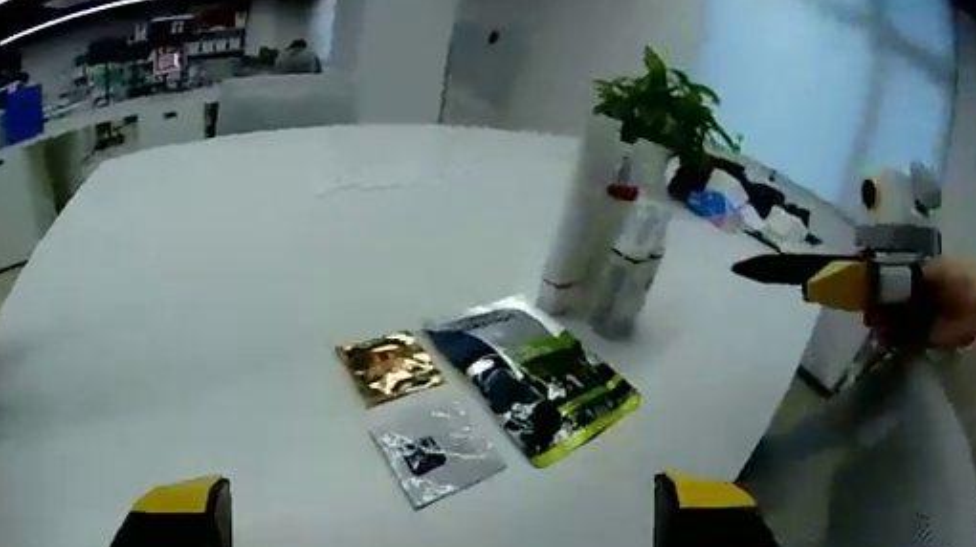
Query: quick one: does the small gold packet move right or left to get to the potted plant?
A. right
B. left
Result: A
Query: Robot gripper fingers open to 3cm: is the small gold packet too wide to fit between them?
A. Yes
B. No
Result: A
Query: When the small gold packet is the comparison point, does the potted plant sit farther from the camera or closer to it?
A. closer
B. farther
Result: B
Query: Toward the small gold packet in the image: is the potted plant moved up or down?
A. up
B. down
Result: B
